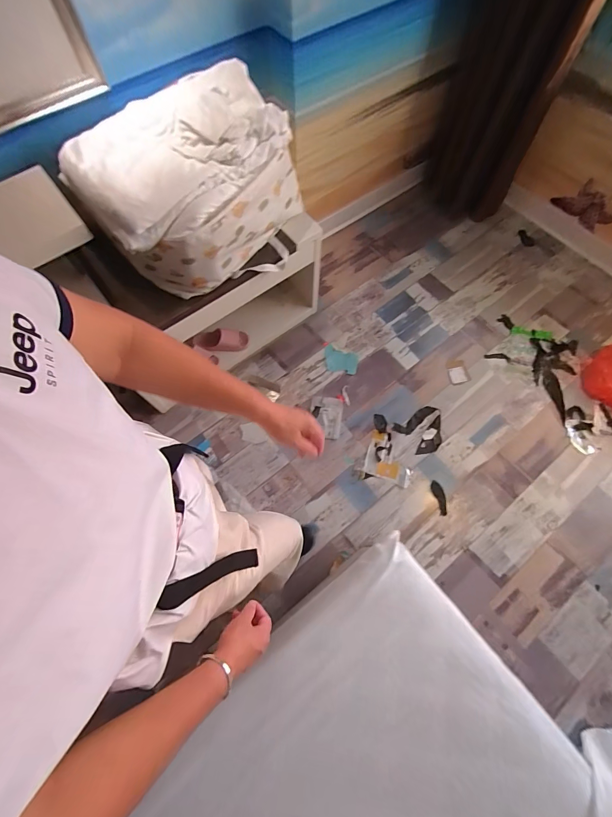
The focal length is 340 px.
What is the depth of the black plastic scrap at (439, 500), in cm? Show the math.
Opposite edges: (432, 480), (446, 515)
Real span ≈ 15.3 cm
Apparent span = sqrt((446 - 432)^2 + (515 - 480)^2) = 38 px
Distance = focal length * real span / apparent span = 340 * 15.3 / 38 = 136.9 cm
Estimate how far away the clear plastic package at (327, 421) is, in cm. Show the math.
Opposite edges: (327, 396), (327, 439)
Real span ≈ 19.0 cm
Apparent span = 439 - 396 = 43 px
Distance = focal length * real span / apparent span = 340 * 19.0 / 43 = 150.2 cm
